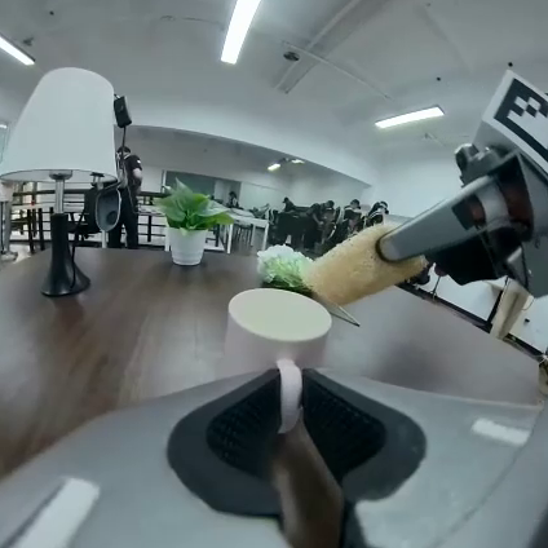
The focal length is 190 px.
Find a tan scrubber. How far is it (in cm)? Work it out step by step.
Location: (350, 272)
Edges: (350, 239), (374, 292)
Span in pixels = √((374 - 350)² + (292 - 239)²) = 58 px
Actual span ≈ 5.2 cm
Distance from the camera = focal length · actual span / span in pixels = 190 · 5.2 / 58 = 17.0 cm
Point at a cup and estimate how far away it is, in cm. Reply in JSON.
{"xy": [275, 327], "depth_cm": 12.2}
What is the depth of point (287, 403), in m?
0.099
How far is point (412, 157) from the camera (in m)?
3.346
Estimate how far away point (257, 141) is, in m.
3.026
